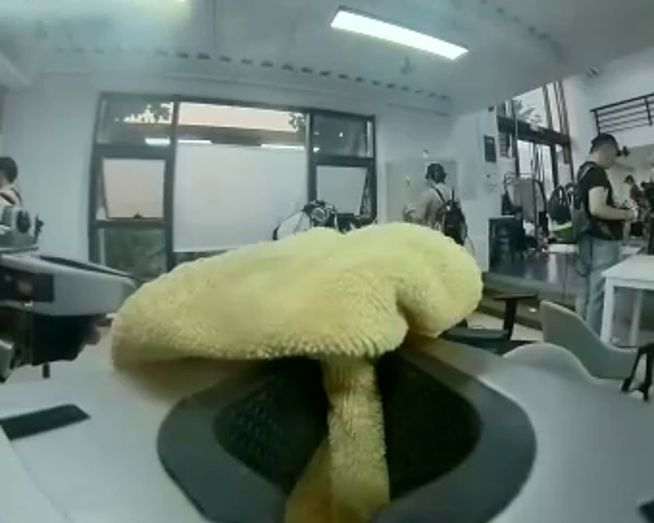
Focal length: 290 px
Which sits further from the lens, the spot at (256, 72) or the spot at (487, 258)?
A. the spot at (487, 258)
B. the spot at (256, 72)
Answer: A.
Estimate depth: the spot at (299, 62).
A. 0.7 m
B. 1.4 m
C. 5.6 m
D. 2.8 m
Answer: D.
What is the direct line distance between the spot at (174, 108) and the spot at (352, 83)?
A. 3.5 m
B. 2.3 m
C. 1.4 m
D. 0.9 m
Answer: B.
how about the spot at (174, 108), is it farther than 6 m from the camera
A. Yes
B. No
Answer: B.
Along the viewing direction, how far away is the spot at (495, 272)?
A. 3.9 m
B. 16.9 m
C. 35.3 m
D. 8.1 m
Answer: A.
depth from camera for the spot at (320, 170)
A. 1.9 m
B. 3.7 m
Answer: B.
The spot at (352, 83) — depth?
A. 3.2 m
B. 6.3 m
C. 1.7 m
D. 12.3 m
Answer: A.
